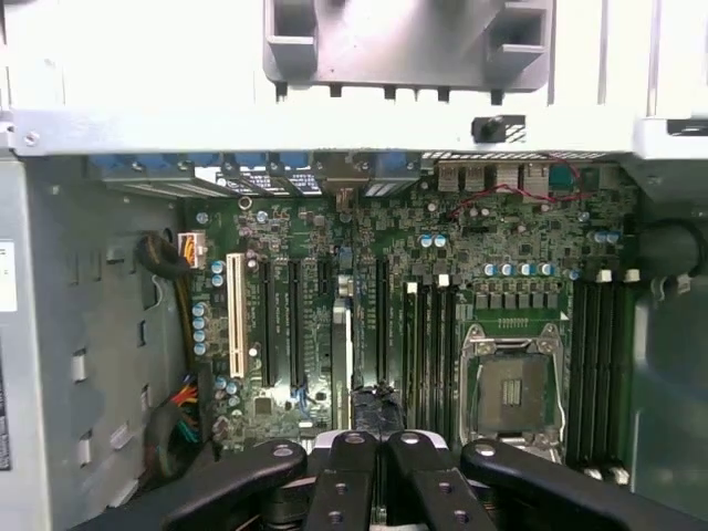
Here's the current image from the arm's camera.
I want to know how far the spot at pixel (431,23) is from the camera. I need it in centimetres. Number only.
31.3
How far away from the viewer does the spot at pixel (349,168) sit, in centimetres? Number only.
19.7
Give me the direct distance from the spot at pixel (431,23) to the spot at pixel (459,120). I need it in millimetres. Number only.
201
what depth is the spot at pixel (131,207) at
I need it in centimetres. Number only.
23.8
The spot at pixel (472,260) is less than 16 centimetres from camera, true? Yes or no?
No
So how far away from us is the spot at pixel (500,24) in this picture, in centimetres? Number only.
29.0
